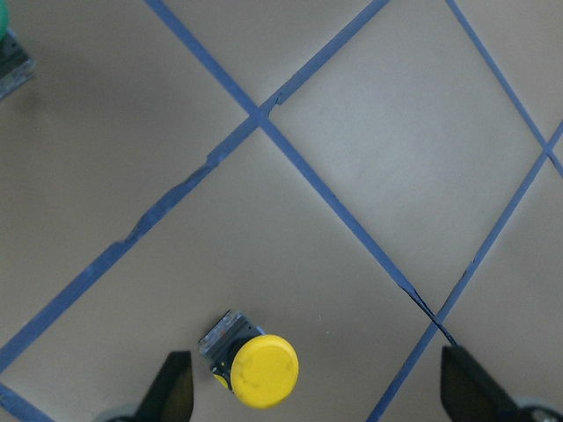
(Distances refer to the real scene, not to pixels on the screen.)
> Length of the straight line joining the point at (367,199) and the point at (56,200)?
Looks like 8.9 in.
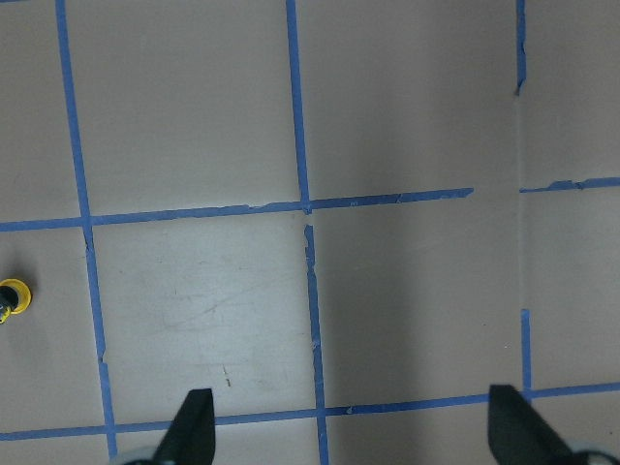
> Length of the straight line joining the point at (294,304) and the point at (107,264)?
Looks like 8.3 in.
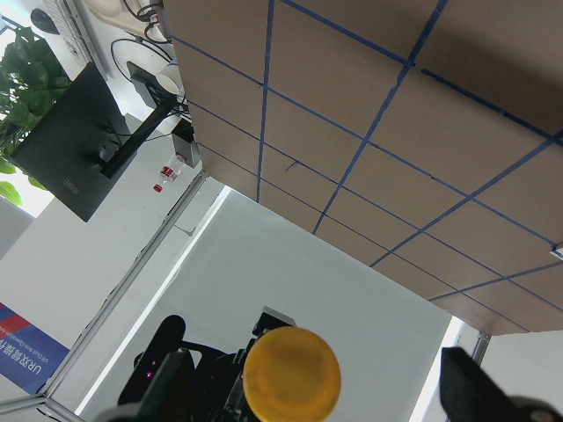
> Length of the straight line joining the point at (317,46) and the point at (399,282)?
Looks like 40.5 in.
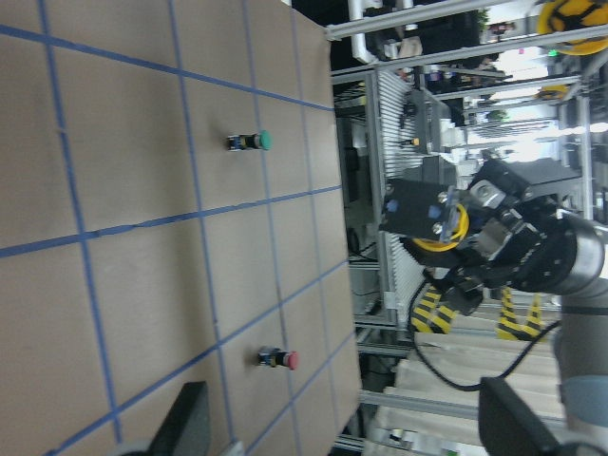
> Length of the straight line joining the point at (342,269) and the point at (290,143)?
Looks like 19.1 in.
